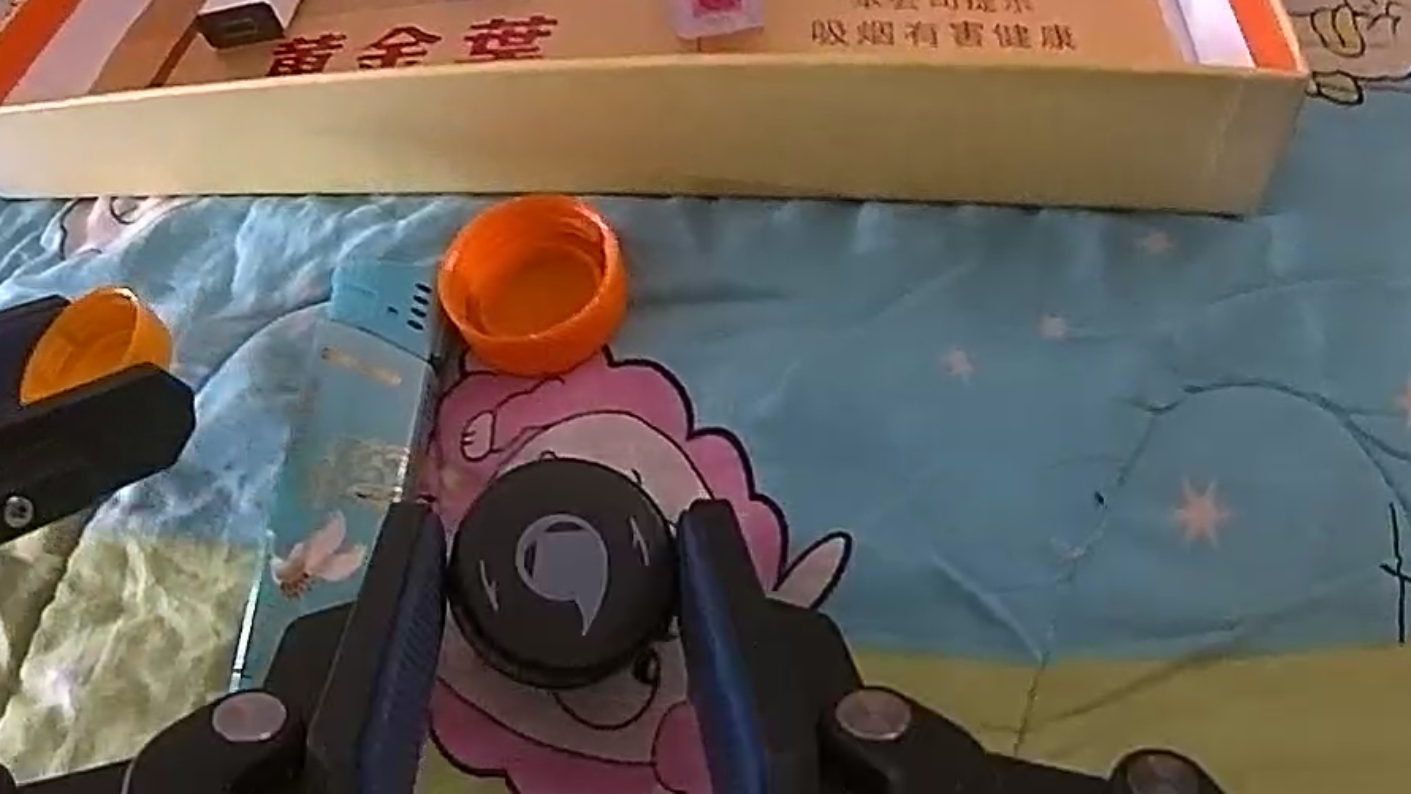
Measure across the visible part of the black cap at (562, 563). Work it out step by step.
Actual size ≈ 2.9 cm
Opposite edges: (562, 458), (562, 687)
Size in the image = 687 - 458 = 229 px
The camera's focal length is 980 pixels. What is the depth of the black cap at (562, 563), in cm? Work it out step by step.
Distance = focal length × actual size / size in the image = 980 × 2.9 / 229 = 12.4 cm
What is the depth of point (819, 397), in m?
0.144
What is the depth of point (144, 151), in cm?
20.2
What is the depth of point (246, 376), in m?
0.175
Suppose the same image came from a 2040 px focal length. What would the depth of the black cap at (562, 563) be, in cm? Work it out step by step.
Distance = focal length × actual size / size in the image = 2040 × 2.9 / 229 = 25.8 cm
